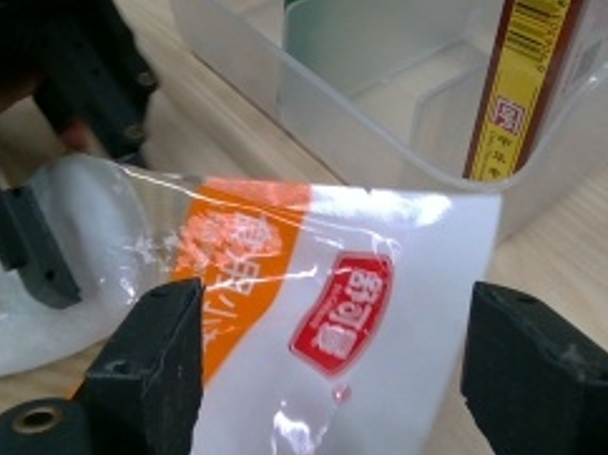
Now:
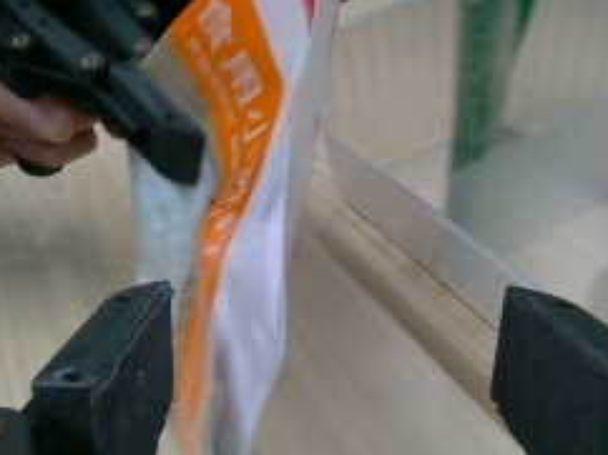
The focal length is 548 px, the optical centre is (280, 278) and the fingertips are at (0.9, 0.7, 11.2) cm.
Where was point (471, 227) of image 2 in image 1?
[310, 63]
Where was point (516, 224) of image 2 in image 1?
[360, 74]
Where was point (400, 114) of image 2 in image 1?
out of view
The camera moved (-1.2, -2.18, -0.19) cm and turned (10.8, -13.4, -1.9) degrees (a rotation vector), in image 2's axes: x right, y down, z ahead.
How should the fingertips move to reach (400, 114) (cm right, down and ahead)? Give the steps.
Match in image 1: out of view, so can't triangulate
Depth by eye ~ 33.5 cm
Right of the camera = (x - centre x) * depth / focal length = (400 - 280) * 33.5 / 548 = 7.3 cm
Down from the camera = (y - centre y) * depth / focal length = (114 - 278) * 33.5 / 548 = -10.0 cm
Offset = (right, down, depth) - fingertips = (7.3, -10.0, 33.5) - (0.9, 0.7, 11.2) = (6.4, -10.7, 22.3) cm
Between the fingers? no
